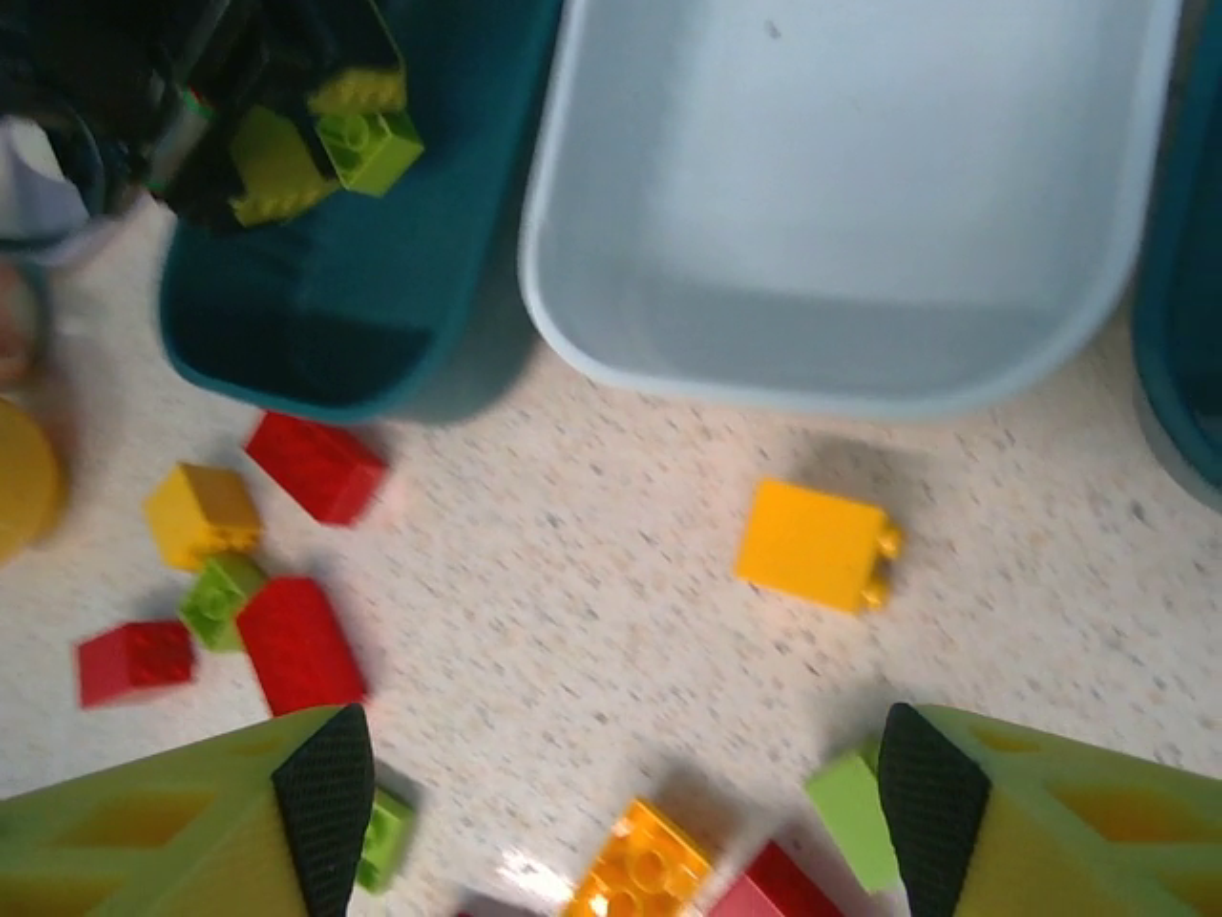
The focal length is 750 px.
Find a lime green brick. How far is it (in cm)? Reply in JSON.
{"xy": [371, 148], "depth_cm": 29.1}
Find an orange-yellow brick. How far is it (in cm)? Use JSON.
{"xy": [201, 514], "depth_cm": 32.8}
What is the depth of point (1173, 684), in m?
0.201
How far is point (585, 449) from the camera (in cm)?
28.8
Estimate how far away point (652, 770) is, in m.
0.258
